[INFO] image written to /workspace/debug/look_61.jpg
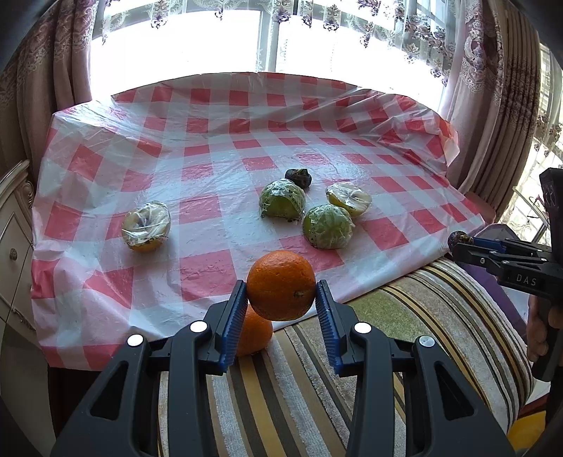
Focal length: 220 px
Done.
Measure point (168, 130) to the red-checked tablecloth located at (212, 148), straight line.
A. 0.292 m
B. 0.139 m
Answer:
B
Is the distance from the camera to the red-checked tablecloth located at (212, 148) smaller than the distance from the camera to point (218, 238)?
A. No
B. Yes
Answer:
A
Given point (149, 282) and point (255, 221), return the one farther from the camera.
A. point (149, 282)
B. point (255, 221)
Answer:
B
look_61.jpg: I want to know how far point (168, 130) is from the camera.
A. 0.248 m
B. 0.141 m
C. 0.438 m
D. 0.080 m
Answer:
C
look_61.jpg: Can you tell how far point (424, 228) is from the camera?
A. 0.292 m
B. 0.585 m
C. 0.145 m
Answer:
A
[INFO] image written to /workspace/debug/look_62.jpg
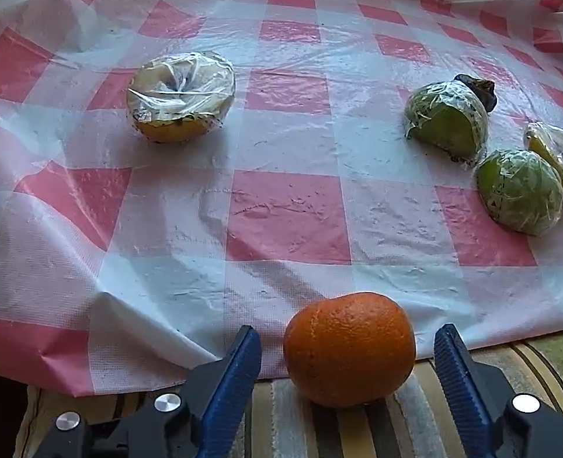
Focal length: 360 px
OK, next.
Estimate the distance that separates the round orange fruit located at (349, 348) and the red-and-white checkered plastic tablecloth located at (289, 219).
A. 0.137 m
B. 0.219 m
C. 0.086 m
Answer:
C
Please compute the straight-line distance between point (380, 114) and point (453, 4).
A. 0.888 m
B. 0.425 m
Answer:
B
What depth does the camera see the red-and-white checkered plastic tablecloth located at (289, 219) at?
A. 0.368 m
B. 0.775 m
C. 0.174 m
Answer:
C
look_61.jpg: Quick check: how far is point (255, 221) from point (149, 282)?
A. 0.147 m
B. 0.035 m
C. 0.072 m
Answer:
A
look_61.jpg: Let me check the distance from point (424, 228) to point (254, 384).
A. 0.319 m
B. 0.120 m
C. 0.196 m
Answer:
A
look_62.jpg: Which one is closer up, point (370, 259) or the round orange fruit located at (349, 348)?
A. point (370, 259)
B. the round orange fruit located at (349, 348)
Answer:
B
